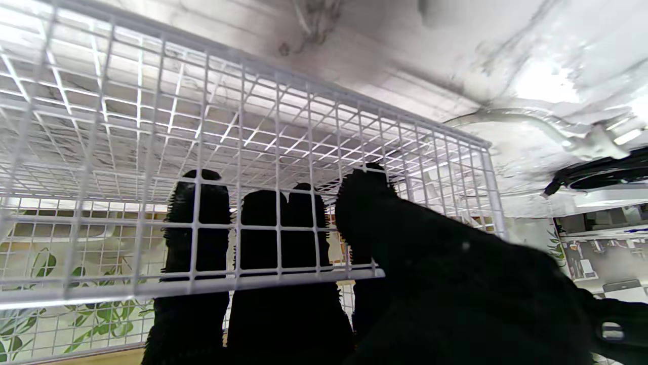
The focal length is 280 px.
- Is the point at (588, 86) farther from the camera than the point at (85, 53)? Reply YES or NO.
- YES
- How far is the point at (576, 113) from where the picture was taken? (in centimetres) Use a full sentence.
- Along the camera's viewing axis, the point at (576, 113) is 21.0 cm out.
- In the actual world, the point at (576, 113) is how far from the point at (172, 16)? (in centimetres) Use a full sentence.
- The point at (576, 113) and the point at (172, 16) sit about 27.7 cm from each other.
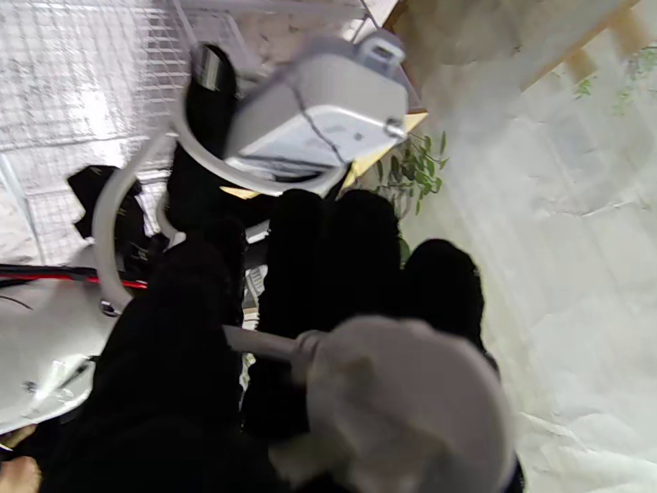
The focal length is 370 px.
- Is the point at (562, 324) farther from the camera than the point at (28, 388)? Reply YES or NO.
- YES
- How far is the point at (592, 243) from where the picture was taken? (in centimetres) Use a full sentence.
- Along the camera's viewing axis, the point at (592, 243) is 59.1 cm out.
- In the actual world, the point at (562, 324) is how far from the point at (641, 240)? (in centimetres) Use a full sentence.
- The point at (562, 324) and the point at (641, 240) sit about 17.8 cm from each other.
